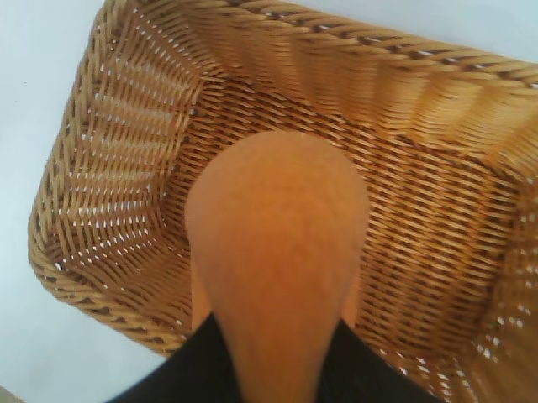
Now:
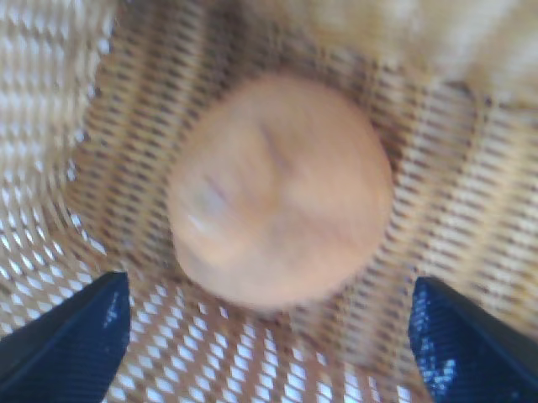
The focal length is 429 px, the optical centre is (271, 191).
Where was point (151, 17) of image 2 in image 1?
[223, 96]
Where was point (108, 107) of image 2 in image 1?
[193, 149]
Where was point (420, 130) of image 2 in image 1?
[386, 163]
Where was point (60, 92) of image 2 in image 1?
[166, 141]
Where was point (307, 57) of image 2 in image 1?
[317, 120]
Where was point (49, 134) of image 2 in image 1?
[157, 167]
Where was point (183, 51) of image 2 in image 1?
[241, 116]
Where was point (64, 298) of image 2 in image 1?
[164, 267]
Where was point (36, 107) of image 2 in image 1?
[152, 150]
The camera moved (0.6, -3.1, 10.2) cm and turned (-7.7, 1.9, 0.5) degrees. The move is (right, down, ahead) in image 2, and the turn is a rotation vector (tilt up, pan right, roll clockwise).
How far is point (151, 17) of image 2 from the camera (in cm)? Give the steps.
Match in image 1: (223, 96)
Lens distortion: small
Corrected for the turn = (223, 96) rotated by (7.7, -1.9, -0.5) degrees = (205, 33)
Parallax in x = 205 − 151 = 54 px
Pixels from centre = 205 − 271 = -66 px
Depth = (focal length × move right − pixels from centre × move ahead) / parallax = (429 × 0.6 − (-66) × 10.2) / 54 = (257.4 − (-673.2)) / 54 = 930.6 / 54 = 17.2 cm
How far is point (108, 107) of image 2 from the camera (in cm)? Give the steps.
Match in image 1: (193, 149)
Lens distortion: small
Corrected for the turn = (193, 149) rotated by (7.7, -1.9, -0.5) degrees = (176, 90)
Parallax in x = 176 − 108 = 68 px
Pixels from centre = 176 − 271 = -95 px
Depth = (focal length × move right − pixels from centre × move ahead) / parallax = (429 × 0.6 − (-95) × 10.2) / 68 = (257.4 − (-969)) / 68 = 1226.4 / 68 = 18.0 cm
